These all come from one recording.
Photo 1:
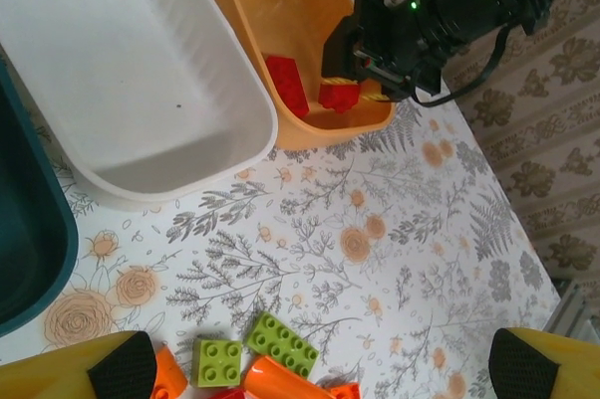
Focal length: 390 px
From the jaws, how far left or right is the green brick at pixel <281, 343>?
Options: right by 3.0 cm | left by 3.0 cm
left by 3.0 cm
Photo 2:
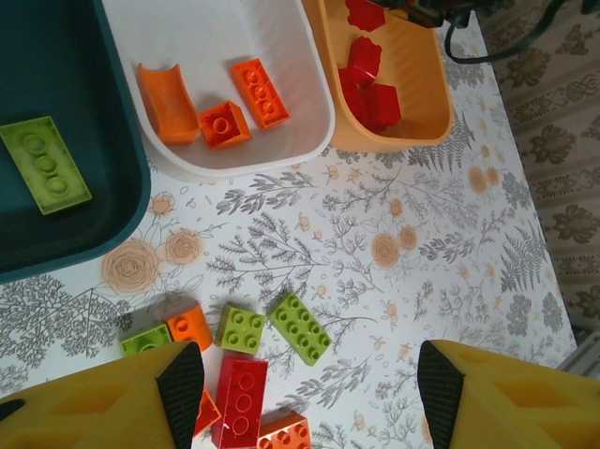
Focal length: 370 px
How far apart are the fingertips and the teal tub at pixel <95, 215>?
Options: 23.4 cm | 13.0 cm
23.4 cm
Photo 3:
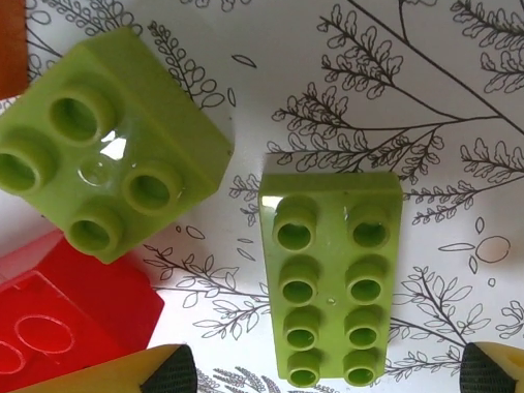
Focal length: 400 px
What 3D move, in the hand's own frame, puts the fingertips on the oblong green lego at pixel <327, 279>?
Left by 0.0 cm; up by 1.5 cm; forward by 1.2 cm.
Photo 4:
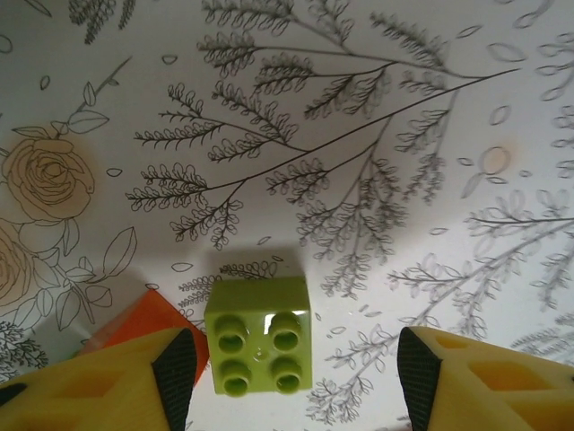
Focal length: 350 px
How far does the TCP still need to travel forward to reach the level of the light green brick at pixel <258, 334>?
0.9 cm.
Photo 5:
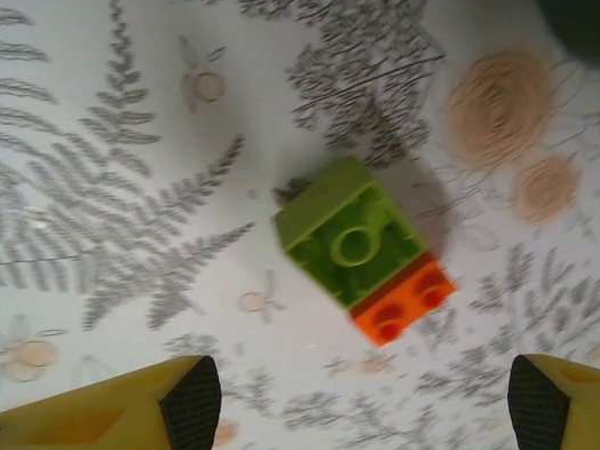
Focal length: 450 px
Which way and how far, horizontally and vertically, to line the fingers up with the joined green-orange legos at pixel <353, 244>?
Left by 0.1 cm; up by 0.4 cm.
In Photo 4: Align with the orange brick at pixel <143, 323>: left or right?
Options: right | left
left
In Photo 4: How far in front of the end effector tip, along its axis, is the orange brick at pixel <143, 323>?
1.5 cm.
